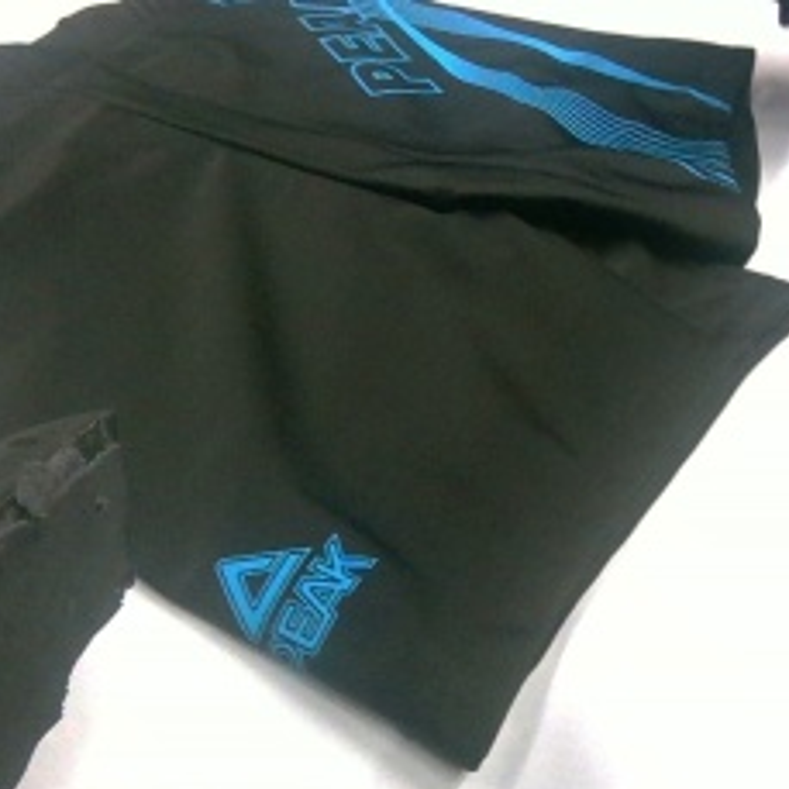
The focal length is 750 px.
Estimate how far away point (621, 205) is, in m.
0.266
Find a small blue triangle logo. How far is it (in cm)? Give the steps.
Position in the image: (291, 597)
Opposite edges: (248, 638), (307, 549)
Span in the image = √((307 - 248)² + (638 - 549)²) = 107 px
True span ≈ 2.2 cm
Distance = focal length · true span / span in the image = 750 · 2.2 / 107 = 15.4 cm
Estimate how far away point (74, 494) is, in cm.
7.6
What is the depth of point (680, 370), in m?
0.229
